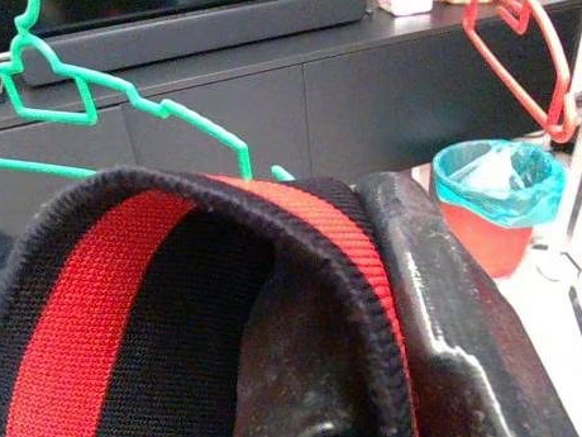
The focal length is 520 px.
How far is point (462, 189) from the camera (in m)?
1.07
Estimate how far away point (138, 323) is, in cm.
8.1
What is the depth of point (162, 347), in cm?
8.4
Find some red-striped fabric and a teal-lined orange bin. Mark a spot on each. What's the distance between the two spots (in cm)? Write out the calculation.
Red-striped fabric: pixel (67, 362), depth ≈ 7.7 cm
Teal-lined orange bin: pixel (497, 189), depth ≈ 113.1 cm
Difference in the image plane ≈ 50.1 cm
Depth difference = 113.1 − 7.7 = 105.4 cm
Distance = √(difference in the image plane² + depth difference²) = √(50.1² + 105.4²) = 116.7 cm
